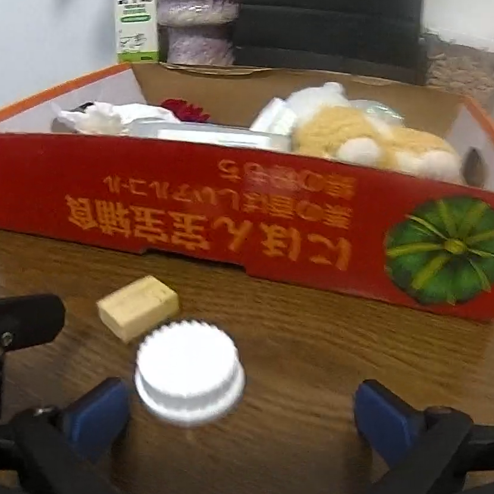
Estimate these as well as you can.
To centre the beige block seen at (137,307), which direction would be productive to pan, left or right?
left
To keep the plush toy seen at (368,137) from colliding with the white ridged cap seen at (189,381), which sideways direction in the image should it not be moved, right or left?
left
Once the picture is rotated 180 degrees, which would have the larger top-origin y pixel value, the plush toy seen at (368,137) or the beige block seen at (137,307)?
the plush toy
